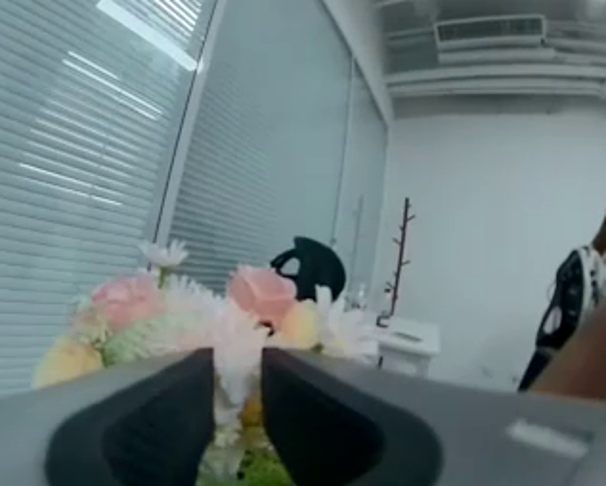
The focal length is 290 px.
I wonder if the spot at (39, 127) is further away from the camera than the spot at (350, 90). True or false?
False
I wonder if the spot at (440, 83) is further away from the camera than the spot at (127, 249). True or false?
True
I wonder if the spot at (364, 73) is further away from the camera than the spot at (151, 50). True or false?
True
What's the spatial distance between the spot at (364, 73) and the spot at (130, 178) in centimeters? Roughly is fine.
196 cm
